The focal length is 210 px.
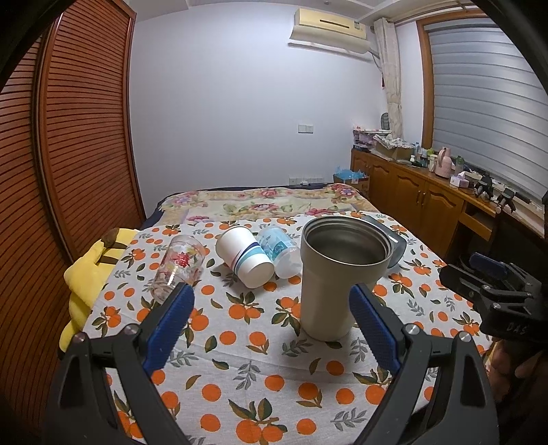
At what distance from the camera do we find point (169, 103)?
1.684m

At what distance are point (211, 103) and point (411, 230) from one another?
2.182 metres

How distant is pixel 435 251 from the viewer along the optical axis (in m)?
1.203

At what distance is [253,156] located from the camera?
2.140 metres

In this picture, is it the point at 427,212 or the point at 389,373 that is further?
the point at 427,212

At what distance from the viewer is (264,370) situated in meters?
0.192

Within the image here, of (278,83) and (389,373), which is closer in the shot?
(389,373)

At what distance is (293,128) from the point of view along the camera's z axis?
205.7 cm

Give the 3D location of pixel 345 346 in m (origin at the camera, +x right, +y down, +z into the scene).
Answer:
(0.088, 0.146, 0.216)

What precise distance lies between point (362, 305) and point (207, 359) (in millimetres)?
196

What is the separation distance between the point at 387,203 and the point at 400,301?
1.724m

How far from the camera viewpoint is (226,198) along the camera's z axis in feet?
4.436

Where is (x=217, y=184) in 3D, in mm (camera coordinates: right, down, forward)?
(-601, -471, 2216)

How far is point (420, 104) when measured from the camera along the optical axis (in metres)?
1.437

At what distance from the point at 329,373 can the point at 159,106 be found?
2.384 m

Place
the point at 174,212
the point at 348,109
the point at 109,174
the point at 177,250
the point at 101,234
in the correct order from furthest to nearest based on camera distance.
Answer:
the point at 348,109 → the point at 174,212 → the point at 109,174 → the point at 101,234 → the point at 177,250

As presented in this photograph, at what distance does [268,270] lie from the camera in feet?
0.990
